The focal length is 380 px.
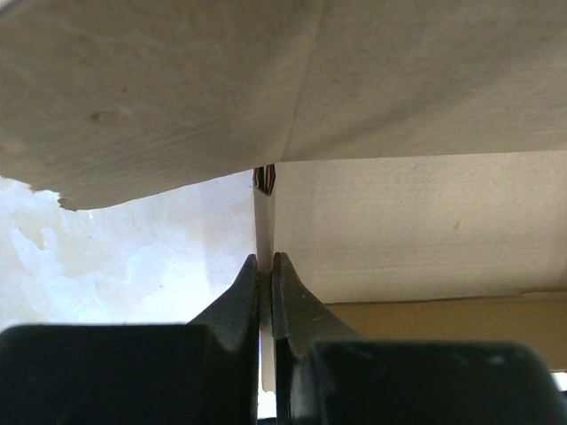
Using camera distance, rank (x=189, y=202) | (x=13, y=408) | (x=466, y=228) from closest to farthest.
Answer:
1. (x=13, y=408)
2. (x=189, y=202)
3. (x=466, y=228)

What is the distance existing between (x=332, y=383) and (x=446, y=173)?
155 mm

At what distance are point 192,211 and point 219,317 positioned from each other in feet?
0.29

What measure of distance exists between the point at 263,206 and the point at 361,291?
72mm

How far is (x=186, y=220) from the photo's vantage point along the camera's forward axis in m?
0.17

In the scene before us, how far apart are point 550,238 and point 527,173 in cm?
4.2

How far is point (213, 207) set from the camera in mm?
166

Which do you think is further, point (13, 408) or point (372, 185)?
point (372, 185)

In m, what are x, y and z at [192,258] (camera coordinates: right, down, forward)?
(-0.043, 0.021, 0.177)

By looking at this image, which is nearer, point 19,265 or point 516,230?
point 19,265

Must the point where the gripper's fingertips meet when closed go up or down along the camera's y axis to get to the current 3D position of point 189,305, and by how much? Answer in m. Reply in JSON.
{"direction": "down", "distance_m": 0.027}

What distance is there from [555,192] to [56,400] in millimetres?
209

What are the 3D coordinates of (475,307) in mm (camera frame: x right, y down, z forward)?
(98, 49, 199)

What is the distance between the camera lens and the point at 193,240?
6.80 inches

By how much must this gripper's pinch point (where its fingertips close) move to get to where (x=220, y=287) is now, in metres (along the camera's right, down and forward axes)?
(-0.026, 0.017, 0.038)

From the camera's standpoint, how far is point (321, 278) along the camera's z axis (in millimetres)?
188

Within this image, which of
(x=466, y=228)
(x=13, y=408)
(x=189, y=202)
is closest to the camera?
(x=13, y=408)

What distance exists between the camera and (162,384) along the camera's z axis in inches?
1.19

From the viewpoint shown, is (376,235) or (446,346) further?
(376,235)

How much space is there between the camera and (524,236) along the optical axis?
0.19 m

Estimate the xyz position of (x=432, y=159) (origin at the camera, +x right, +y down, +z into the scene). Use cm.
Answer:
(6.4, -2.3, 16.6)

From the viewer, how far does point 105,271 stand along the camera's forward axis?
0.17m

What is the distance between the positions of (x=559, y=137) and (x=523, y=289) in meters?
0.09

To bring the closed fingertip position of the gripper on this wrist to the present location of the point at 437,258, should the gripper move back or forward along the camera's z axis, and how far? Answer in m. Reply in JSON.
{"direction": "forward", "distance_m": 0.041}

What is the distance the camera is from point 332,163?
16.1 cm

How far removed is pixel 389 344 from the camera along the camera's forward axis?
3.3 cm

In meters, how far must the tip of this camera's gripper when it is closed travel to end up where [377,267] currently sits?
0.07
